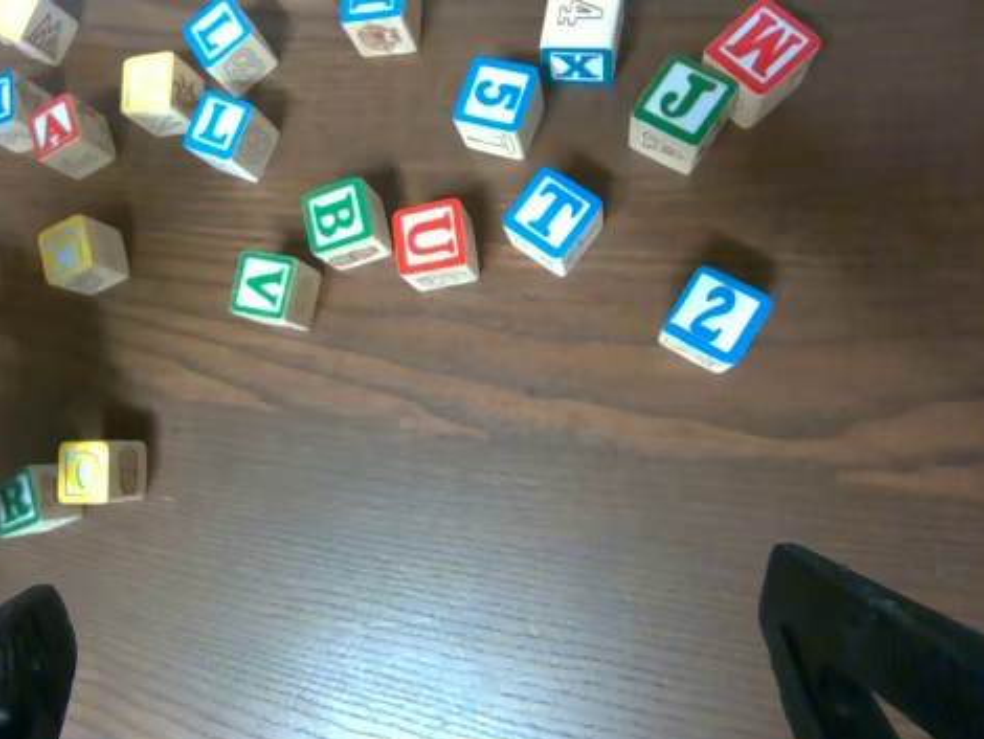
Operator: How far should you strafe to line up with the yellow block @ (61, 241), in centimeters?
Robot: Approximately 17 cm left.
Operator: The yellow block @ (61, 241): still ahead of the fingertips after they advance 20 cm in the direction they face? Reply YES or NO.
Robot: YES
